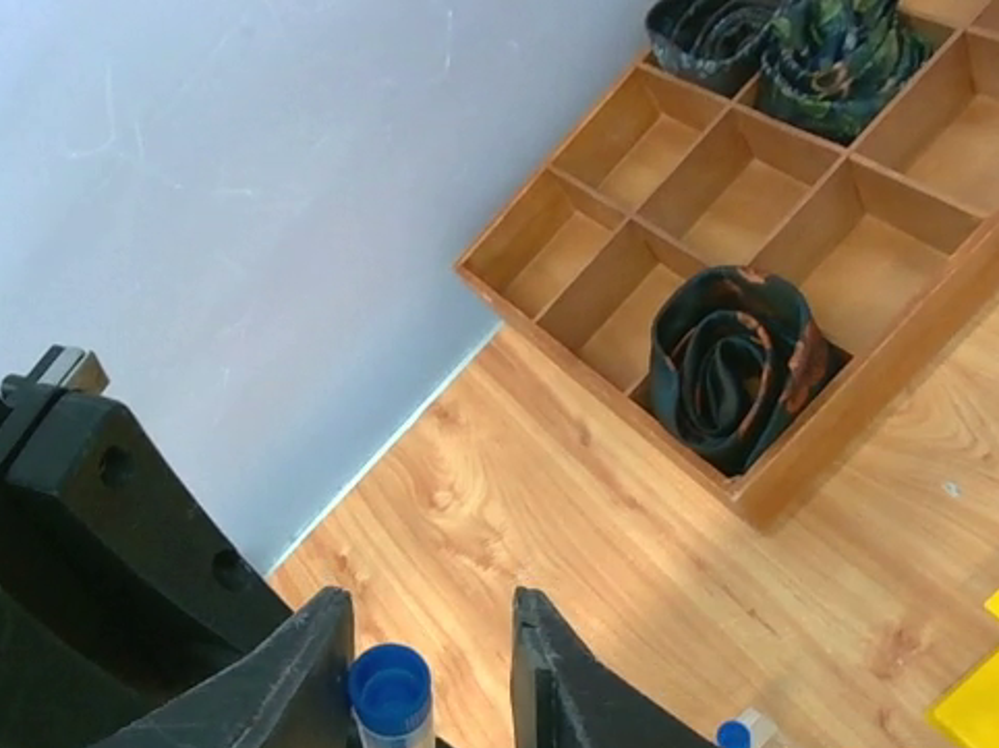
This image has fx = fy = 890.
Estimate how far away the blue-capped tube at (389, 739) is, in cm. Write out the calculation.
Actual span: about 1.1 cm
Opposite edges: (364, 741), (434, 738)
Span in the image = sqrt((434 - 364)^2 + (741 - 738)^2) = 70 px
Depth = focal length * actual span / span in the image = 890 * 1.1 / 70 = 14.0 cm
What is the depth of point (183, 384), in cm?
57.0
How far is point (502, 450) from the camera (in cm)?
56.1
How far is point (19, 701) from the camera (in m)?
0.139
